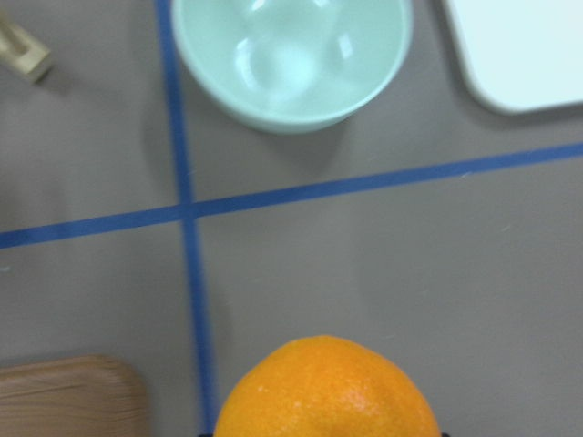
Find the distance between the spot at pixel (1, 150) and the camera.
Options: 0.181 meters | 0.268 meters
0.268 meters
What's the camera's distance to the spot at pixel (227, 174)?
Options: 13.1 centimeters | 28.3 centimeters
28.3 centimeters
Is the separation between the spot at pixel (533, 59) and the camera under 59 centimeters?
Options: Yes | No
Yes
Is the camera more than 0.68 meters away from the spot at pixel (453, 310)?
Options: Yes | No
No
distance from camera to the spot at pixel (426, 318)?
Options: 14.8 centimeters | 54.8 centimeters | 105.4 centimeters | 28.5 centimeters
28.5 centimeters
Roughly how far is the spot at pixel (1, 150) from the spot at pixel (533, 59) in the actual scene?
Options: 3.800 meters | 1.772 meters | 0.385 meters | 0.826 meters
0.385 meters
